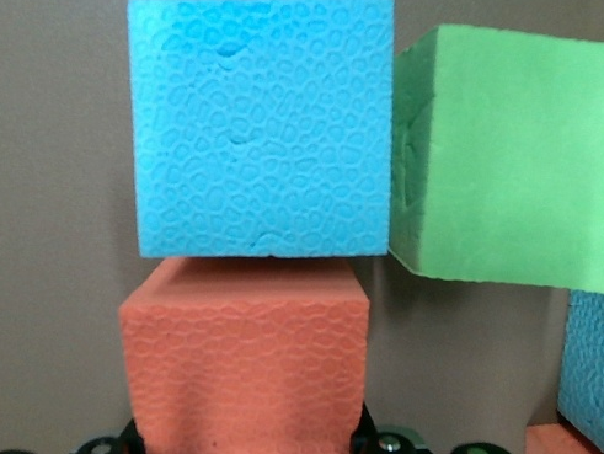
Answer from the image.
Q: nearer the camera? the surface at (532,195) or the surface at (117,364)
A: The surface at (532,195)
Q: Check: the surface at (535,68) nearer than 7 inches to camera? Write 1 for yes and 0 for no.
A: 1
Q: Say the depth of the surface at (258,235). Roughly is fine.
A: 4 inches
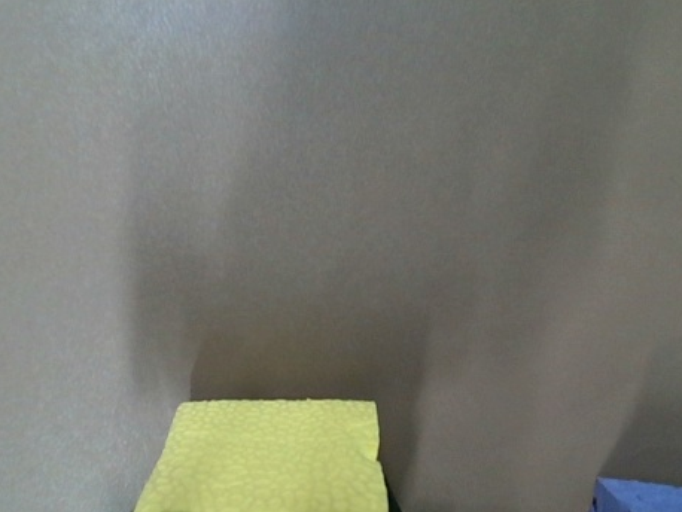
Q: Check: the surface at (563,212) nearer than 4 inches to camera? Write 1 for yes and 0 for no.
A: 0
Q: Say the depth of the surface at (448,49). Roughly is fine.
A: 7 inches
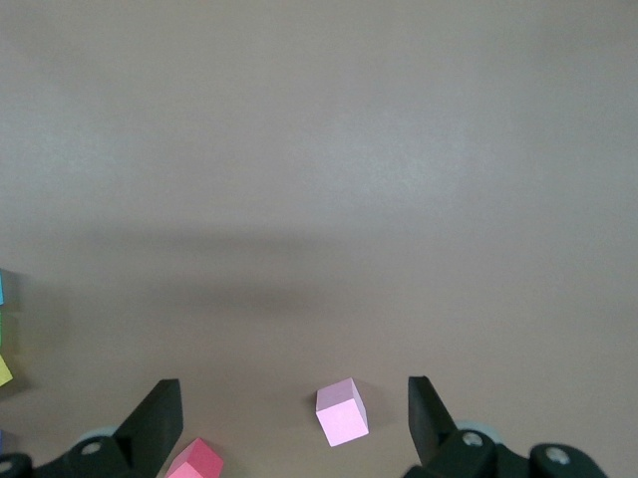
Q: Check: the surface at (508,206) nearer than 34 inches to camera? Write 1 for yes and 0 for no.
A: 1
Q: Say the depth of the surface at (421,358). Roughly is fine.
A: 24 inches
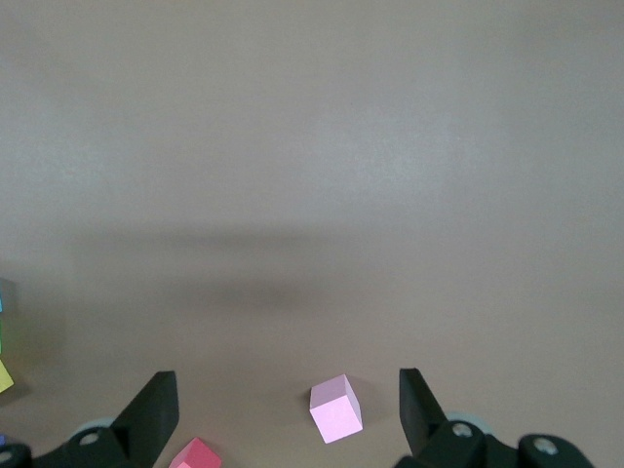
Q: Check: the surface at (230,125) nearer than 9 inches to camera? Write 1 for yes and 0 for no.
A: 0
Q: Say the depth of the surface at (332,17). Roughly is fine.
A: 21 inches
